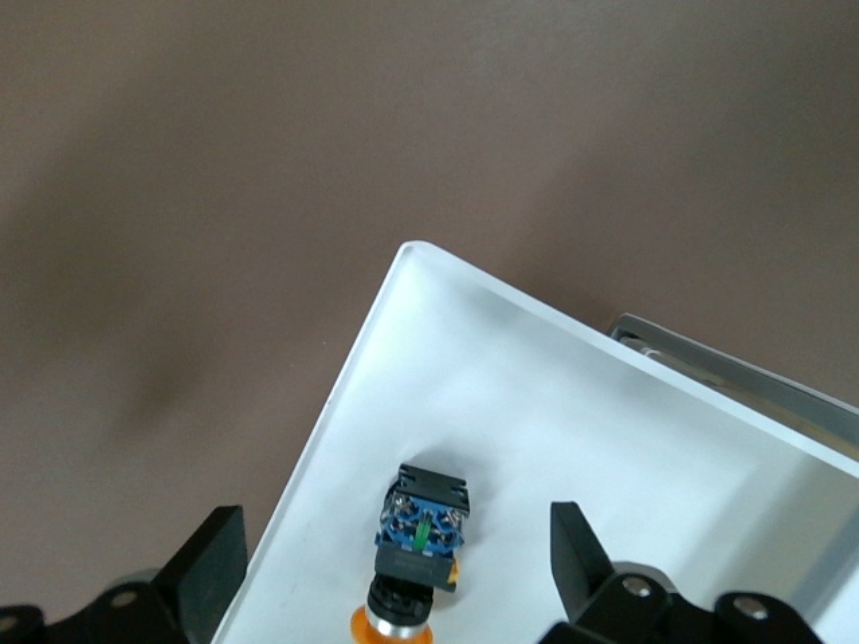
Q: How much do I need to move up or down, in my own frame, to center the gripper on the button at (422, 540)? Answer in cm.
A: down: 3.9 cm
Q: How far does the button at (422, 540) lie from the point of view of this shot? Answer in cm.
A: 22.2 cm
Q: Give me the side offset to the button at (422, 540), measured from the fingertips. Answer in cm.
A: right: 0.7 cm
